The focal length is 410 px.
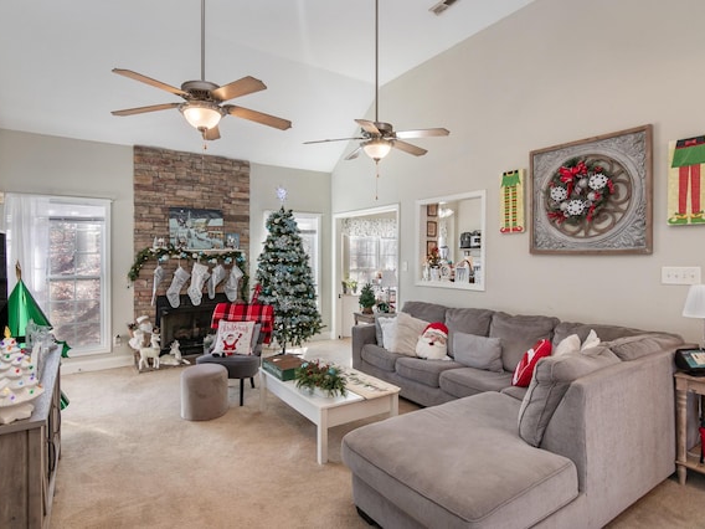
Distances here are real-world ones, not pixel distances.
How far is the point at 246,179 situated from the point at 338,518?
500 centimetres

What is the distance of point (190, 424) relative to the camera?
138 inches

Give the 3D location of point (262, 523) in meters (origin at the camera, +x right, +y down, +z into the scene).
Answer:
(-0.49, 1.40, 2.22)

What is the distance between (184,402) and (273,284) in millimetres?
2255

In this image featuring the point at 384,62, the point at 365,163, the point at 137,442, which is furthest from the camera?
the point at 365,163

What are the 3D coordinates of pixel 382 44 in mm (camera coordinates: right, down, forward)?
(332, -2429, 4580)

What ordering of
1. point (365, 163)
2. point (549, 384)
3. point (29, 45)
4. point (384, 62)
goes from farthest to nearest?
point (365, 163), point (384, 62), point (29, 45), point (549, 384)

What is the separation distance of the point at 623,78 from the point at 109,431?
501 centimetres

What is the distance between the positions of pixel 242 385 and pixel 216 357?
451 millimetres

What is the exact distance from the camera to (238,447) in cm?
308

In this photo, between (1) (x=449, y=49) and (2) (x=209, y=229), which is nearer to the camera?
(1) (x=449, y=49)

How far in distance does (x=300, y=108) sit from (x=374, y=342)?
3.28 meters

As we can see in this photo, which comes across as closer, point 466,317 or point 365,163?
point 466,317

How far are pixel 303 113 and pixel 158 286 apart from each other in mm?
3055

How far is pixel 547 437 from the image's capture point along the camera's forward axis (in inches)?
81.4

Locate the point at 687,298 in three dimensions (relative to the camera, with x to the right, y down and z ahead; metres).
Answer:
(2.26, 0.23, 2.88)

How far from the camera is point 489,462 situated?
188cm

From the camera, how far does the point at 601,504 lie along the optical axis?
2.07m

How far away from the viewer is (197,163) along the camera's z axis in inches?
228

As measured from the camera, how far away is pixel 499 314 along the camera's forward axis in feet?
13.1

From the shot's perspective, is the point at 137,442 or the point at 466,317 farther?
the point at 466,317

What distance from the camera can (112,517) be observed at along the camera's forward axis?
7.41 ft

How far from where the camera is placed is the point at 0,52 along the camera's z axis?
12.8 feet
